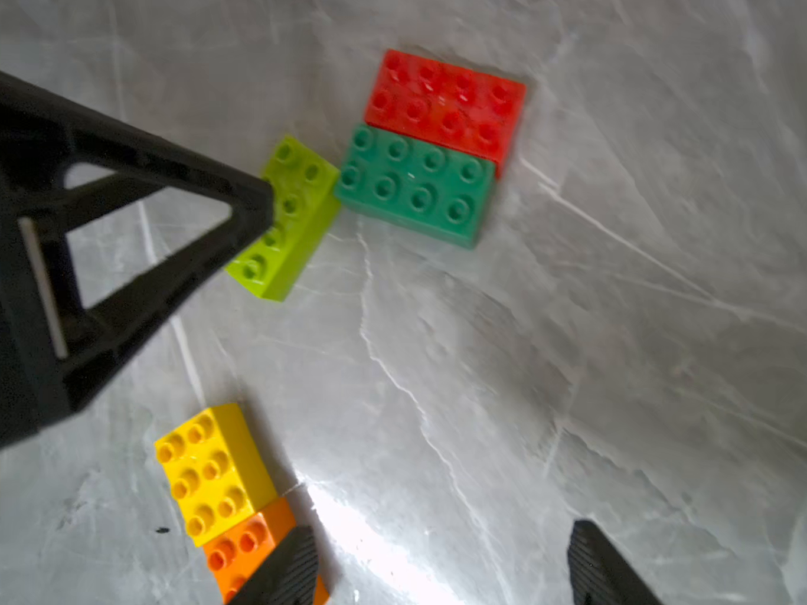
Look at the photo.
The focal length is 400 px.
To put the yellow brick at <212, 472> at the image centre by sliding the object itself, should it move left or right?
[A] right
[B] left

[A] right

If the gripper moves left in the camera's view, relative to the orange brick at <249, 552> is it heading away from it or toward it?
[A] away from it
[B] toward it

[B] toward it

